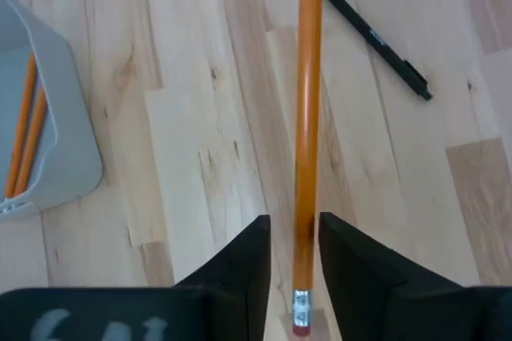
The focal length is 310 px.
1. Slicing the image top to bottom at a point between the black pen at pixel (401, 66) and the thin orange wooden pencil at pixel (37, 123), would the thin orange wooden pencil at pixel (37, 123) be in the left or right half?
left
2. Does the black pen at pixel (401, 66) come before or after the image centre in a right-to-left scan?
before
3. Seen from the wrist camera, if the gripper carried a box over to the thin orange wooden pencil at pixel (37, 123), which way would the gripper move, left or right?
left
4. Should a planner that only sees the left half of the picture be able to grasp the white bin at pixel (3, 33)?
yes
